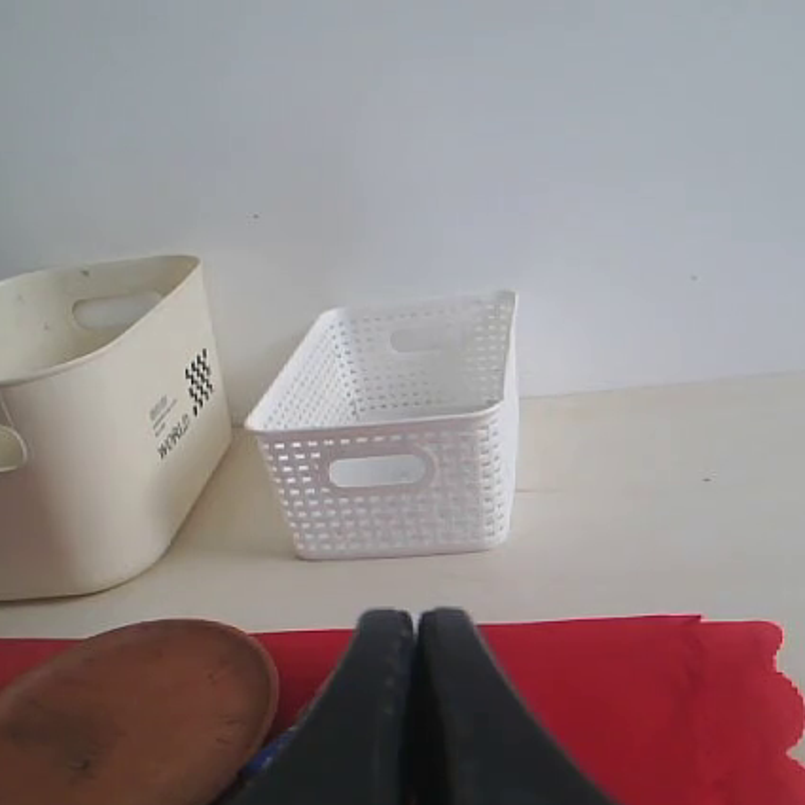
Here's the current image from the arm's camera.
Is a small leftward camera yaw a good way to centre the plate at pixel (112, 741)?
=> yes
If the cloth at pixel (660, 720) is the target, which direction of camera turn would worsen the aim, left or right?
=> left
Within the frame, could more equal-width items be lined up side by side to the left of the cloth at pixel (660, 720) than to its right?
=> yes
